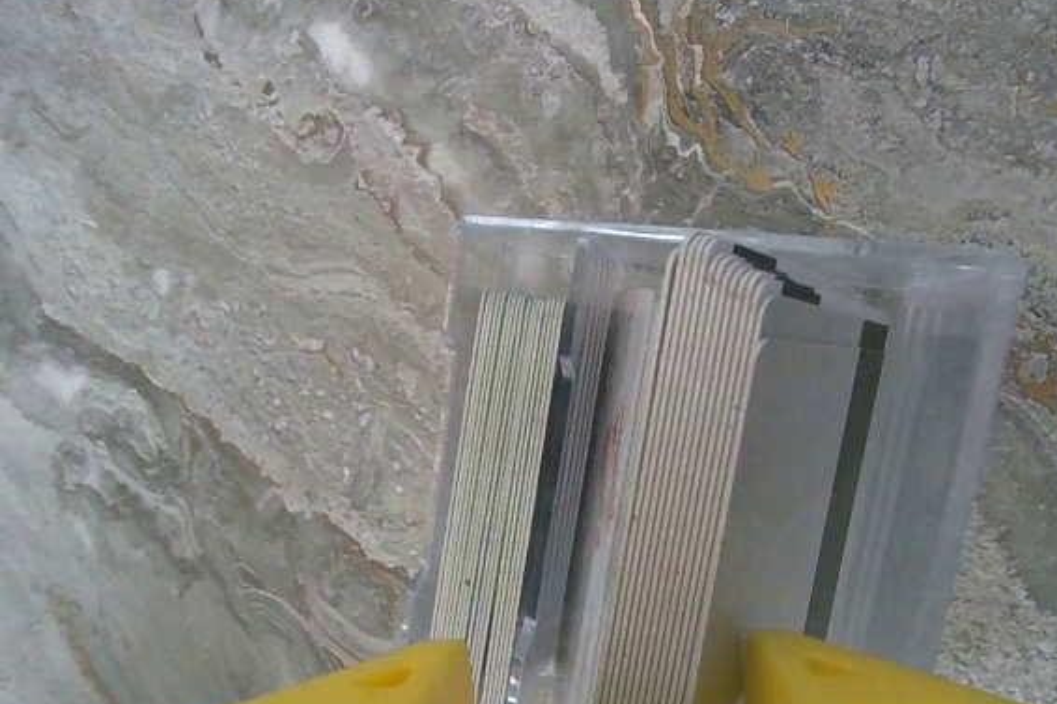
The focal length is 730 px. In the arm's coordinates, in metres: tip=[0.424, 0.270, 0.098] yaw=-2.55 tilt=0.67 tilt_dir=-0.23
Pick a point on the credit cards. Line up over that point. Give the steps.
Credit cards: pixel (652, 505)
Going straight down, the gripper lands at: (608, 669)
Offset right in the image: about 0.007 m
Offset up in the image: about 0.022 m
Image right, in the arm's axes = (cos(yaw), sin(yaw)) = (cos(-2.55), sin(-2.55)) = (-0.830, -0.558)
Image up, in the arm's axes = (-sin(yaw), cos(yaw)) = (0.558, -0.830)
Move = offset right * image right + offset up * image up = 0.007 * (-0.830, -0.558) + 0.022 * (0.558, -0.830) = (0.006, -0.022) m
Target = tip + move = (0.424, 0.270) + (0.006, -0.022) = (0.430, 0.248) m
Distance to move = sqrt(0.006^2 + (-0.022)^2) = 0.023 m
Lined up already (within 0.02 m)? 0.023 >= 0.02, so no
